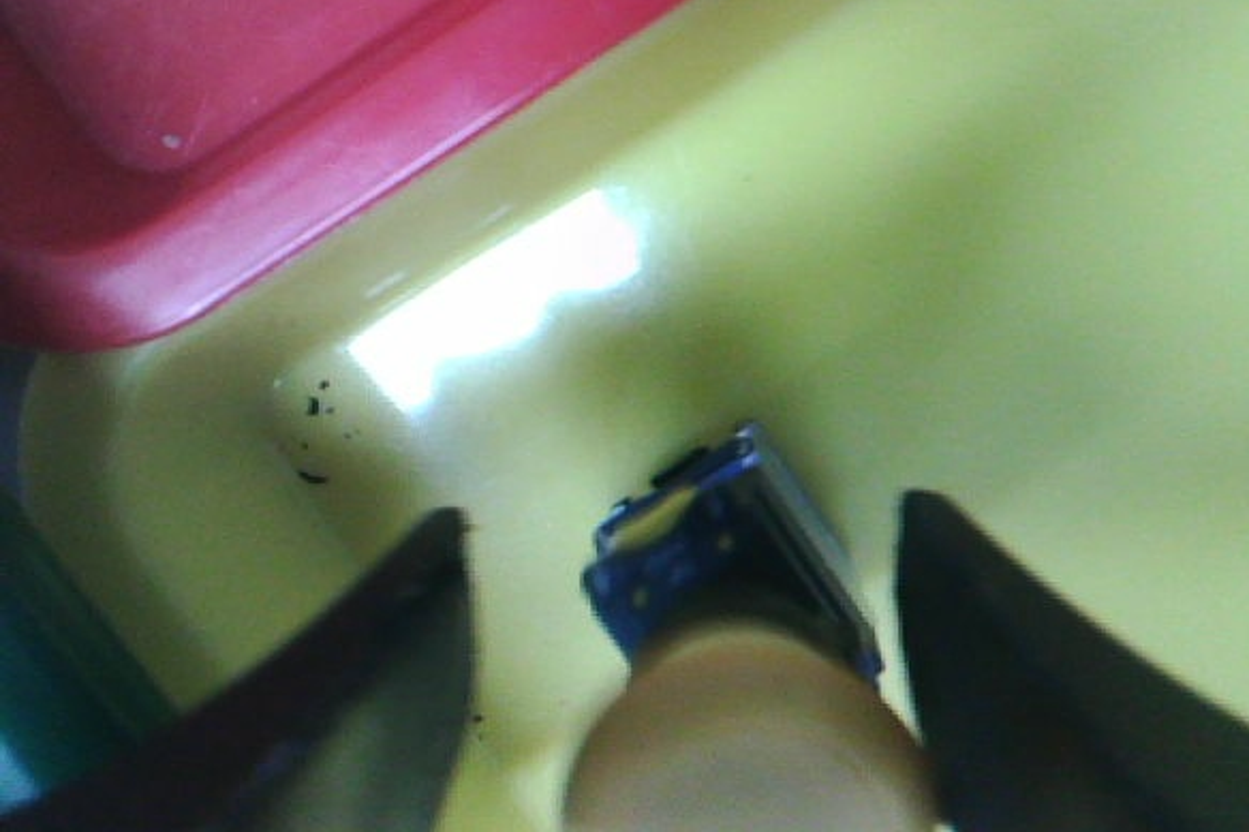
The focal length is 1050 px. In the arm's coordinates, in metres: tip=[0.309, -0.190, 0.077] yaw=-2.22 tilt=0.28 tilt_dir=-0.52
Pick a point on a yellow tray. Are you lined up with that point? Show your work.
Yellow tray: pixel (980, 195)
Going straight down, the gripper lands at: (704, 583)
Offset right in the image ≈ 0.044 m
Offset up in the image ≈ 0.042 m
Image right, in the arm's axes = (cos(yaw), sin(yaw)) = (cos(-2.22), sin(-2.22)) = (-0.605, -0.797)
Image up, in the arm's axes = (-sin(yaw), cos(yaw)) = (0.797, -0.605)
Move = offset right × image right + offset up × image up = 0.044 × (-0.605, -0.797) + 0.042 × (0.797, -0.605) = (0.007, -0.060) m
Goal = tip + move = (0.309, -0.190) + (0.007, -0.060) = (0.316, -0.250) m
Length of the move = √(0.007² + (-0.060)²) = 0.060 m
Lined up (within 0.02 m)? 0.060 ≥ 0.02, so no
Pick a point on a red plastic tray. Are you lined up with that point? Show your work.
Red plastic tray: pixel (264, 20)
Going straight down, the gripper lands at: (704, 583)
Offset right in the image ≈ -0.069 m
Offset up in the image ≈ 0.073 m
Image right, in the arm's axes = (cos(yaw), sin(yaw)) = (cos(-2.22), sin(-2.22)) = (-0.605, -0.797)
Image up, in the arm's axes = (-sin(yaw), cos(yaw)) = (0.797, -0.605)
Move = offset right × image right + offset up × image up = -0.069 × (-0.605, -0.797) + 0.073 × (0.797, -0.605) = (0.100, 0.011) m
Goal = tip + move = (0.309, -0.190) + (0.100, 0.011) = (0.409, -0.179) m
Length of the move = √(0.100² + 0.011²) = 0.101 m
Lined up (within 0.02 m)? 0.101 ≥ 0.02, so no
